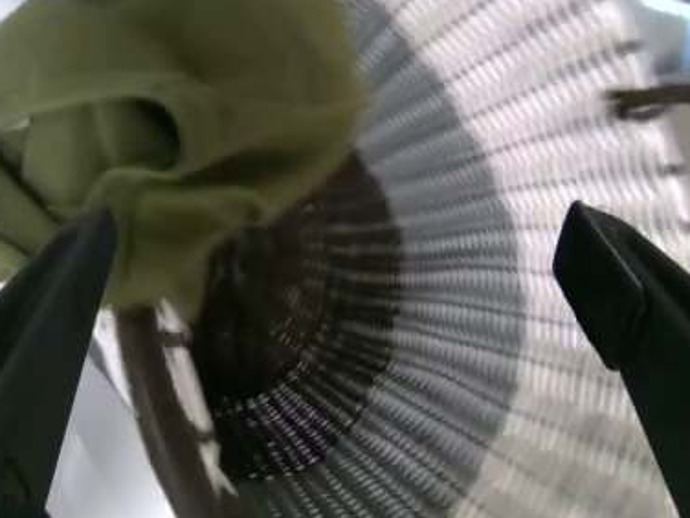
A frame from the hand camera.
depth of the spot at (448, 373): 53.0 cm
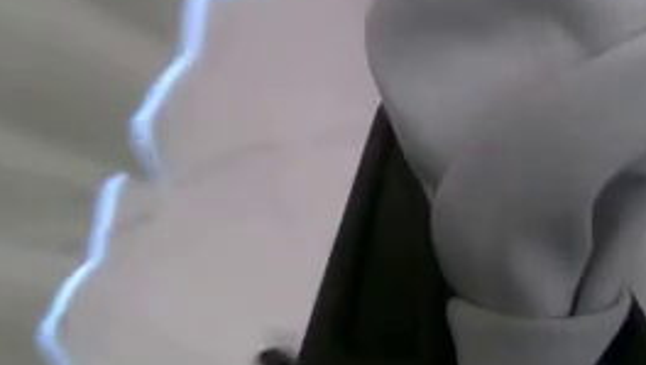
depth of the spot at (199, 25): 151.2 cm
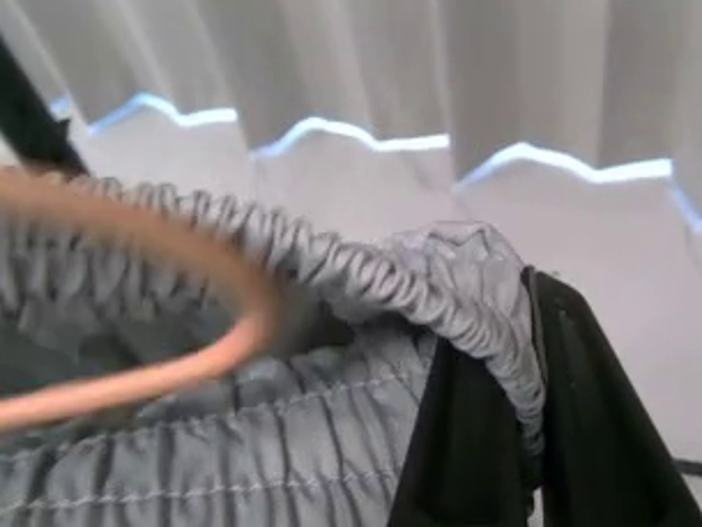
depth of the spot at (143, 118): 161.9 cm
